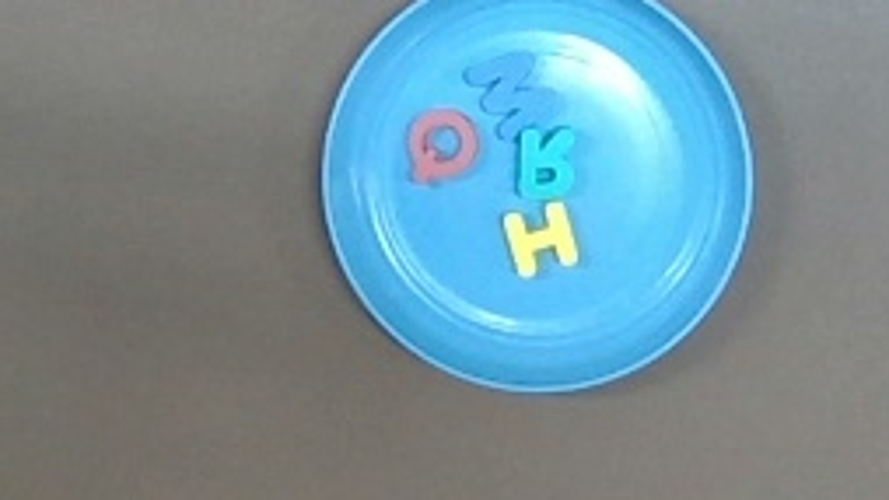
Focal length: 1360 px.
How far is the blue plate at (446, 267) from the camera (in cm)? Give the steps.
True size ≈ 19.9 cm
Edge pixels: (323, 180), (754, 180)
Apparent size = 754 - 323 = 431 px
Depth = focal length × true size / apparent size = 1360 × 19.9 / 431 = 62.8 cm
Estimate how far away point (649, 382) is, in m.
0.65
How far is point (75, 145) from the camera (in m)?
0.66
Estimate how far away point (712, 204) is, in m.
0.63
